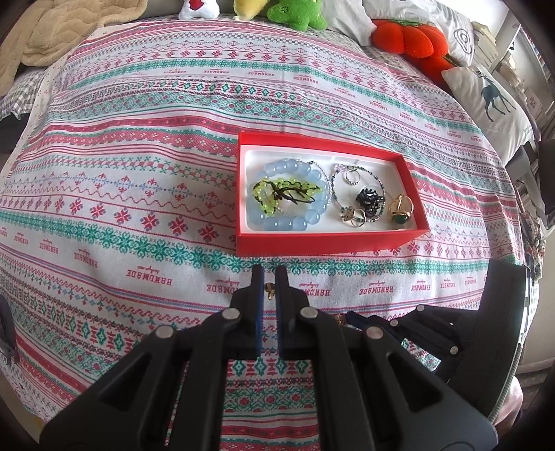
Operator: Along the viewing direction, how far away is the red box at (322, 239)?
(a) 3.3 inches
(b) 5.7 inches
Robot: b
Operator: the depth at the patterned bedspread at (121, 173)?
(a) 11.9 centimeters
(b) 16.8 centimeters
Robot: b
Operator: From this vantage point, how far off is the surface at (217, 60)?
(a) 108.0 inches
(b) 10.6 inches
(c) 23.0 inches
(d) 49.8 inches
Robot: b
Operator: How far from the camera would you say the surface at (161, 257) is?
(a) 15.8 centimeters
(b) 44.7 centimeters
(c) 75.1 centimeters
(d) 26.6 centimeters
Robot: a
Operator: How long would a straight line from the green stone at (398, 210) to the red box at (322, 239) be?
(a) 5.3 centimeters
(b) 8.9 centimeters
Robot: b
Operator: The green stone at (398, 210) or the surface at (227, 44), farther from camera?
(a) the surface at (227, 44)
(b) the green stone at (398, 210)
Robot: a
